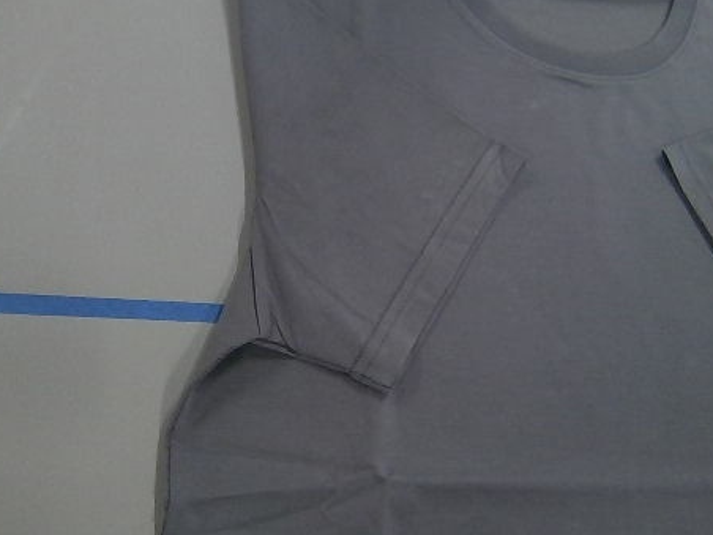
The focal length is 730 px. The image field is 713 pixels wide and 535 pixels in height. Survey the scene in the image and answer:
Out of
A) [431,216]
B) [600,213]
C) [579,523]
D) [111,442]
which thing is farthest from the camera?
[600,213]

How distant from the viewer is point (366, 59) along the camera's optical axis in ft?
1.449

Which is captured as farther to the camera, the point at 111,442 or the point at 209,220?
the point at 209,220

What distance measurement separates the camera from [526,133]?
454 millimetres

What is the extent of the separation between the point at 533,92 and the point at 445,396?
205mm

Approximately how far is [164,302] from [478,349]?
16.8cm

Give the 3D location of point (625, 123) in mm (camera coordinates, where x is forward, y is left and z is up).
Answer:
(477, -171, 91)

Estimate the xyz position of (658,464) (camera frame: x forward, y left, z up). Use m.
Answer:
(0.404, -0.166, -0.108)

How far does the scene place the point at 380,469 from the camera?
36.4 centimetres

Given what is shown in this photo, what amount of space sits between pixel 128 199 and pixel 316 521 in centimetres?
18.8

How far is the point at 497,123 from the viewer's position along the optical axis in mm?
451

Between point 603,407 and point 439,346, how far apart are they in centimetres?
9.9

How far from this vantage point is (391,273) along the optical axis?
0.401 m

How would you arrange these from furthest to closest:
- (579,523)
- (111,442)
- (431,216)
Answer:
(431,216)
(579,523)
(111,442)

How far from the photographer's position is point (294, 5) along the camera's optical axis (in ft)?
1.451

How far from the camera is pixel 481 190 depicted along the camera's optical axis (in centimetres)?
43.2

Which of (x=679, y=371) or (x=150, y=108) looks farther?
(x=679, y=371)

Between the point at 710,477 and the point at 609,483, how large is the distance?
0.207ft

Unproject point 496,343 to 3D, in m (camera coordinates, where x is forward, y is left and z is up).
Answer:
(0.403, -0.076, -0.042)

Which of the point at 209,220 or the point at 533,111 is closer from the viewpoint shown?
the point at 209,220

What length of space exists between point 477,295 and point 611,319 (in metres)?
0.083

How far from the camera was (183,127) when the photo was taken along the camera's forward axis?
39.8cm

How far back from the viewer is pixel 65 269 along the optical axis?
1.169 feet
